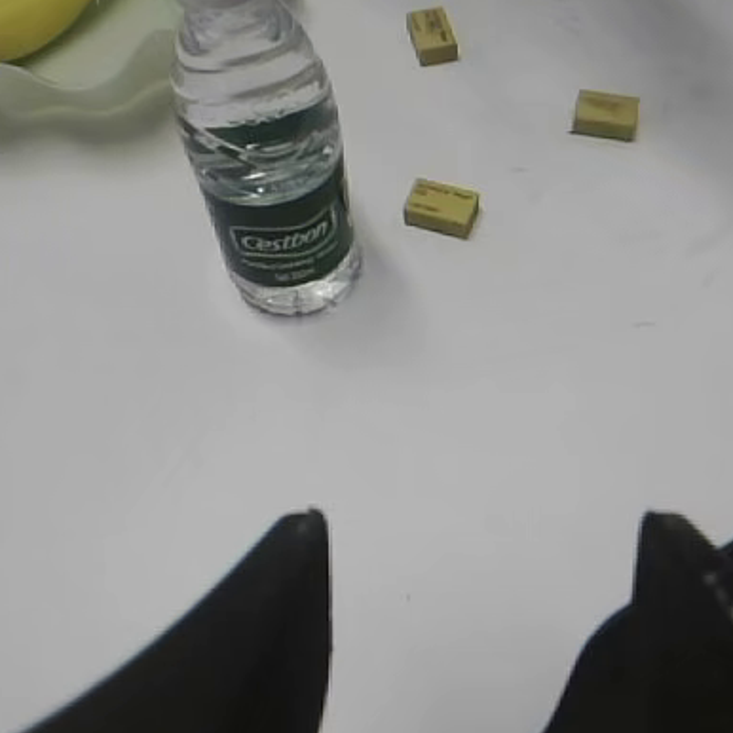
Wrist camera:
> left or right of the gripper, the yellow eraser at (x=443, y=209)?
Left
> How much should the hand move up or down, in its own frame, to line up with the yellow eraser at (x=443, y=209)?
29 millimeters down
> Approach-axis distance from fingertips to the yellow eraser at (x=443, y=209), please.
About 327 millimeters
